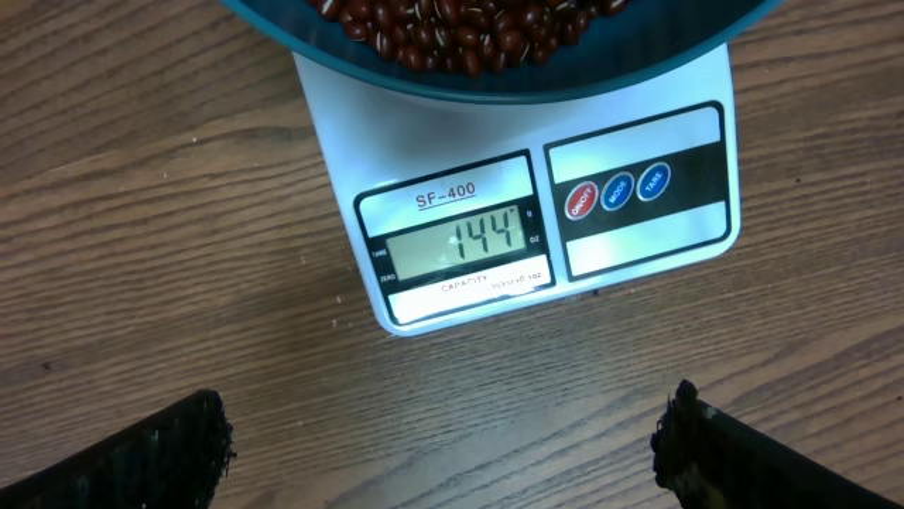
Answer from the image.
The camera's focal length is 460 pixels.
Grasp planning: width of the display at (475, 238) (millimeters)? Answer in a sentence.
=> The display at (475, 238) measures 17 mm across.
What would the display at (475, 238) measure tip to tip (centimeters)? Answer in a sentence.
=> A ruler laid along the display at (475, 238) would read about 5.2 cm.
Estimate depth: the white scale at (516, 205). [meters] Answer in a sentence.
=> The white scale at (516, 205) is at a depth of 0.176 m.
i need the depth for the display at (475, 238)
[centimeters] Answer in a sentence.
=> The depth of the display at (475, 238) is 17.9 cm.
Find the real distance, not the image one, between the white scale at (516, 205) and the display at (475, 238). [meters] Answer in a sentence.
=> The distance from the white scale at (516, 205) to the display at (475, 238) is 0.020 m.
